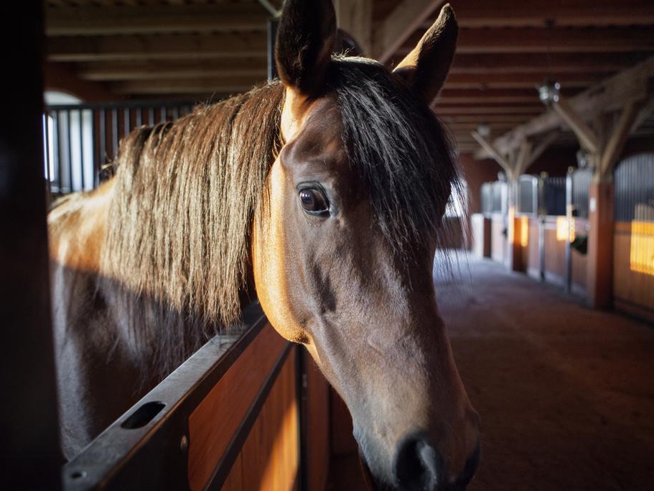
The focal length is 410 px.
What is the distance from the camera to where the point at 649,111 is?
6825 millimetres

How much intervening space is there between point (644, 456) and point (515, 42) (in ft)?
15.6

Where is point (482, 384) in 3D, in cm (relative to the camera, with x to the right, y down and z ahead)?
(150, 134, 392)

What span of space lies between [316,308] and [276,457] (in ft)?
2.87

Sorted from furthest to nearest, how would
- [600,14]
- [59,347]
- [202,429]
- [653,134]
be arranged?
1. [653,134]
2. [600,14]
3. [59,347]
4. [202,429]

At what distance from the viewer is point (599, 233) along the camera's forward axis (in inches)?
264

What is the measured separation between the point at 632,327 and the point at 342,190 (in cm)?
651

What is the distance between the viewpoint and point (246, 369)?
1.18m

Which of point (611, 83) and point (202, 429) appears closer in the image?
point (202, 429)

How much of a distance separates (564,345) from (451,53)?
15.9 ft

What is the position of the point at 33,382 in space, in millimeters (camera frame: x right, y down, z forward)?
(-252, 117, 354)

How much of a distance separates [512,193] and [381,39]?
858 centimetres

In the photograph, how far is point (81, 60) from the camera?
20.0 feet

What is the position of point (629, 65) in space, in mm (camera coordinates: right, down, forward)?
(4485, -2673, 5994)

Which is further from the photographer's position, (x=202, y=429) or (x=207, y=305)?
(x=207, y=305)

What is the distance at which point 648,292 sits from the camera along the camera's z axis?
19.3 feet

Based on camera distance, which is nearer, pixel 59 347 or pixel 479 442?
pixel 479 442

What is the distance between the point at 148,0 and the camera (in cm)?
448

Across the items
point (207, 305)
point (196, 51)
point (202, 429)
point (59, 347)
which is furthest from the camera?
point (196, 51)

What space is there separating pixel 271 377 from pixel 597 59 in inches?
278

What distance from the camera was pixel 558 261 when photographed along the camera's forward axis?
8.66 metres

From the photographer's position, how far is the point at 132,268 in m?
1.40

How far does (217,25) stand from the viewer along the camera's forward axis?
4728mm
